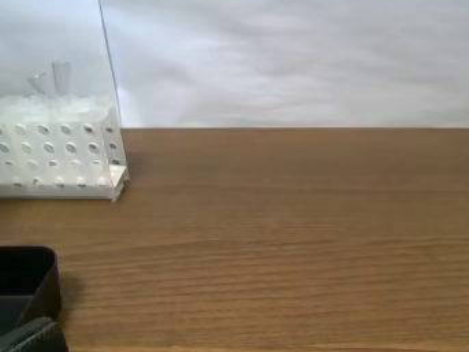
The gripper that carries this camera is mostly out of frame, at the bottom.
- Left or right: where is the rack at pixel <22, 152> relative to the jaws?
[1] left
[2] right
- [1]
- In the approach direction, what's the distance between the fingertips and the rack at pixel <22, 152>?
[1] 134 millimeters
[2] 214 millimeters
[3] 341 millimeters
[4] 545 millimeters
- [3]
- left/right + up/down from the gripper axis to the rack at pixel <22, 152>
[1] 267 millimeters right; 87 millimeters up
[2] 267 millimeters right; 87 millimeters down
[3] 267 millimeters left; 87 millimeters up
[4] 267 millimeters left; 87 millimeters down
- [4]
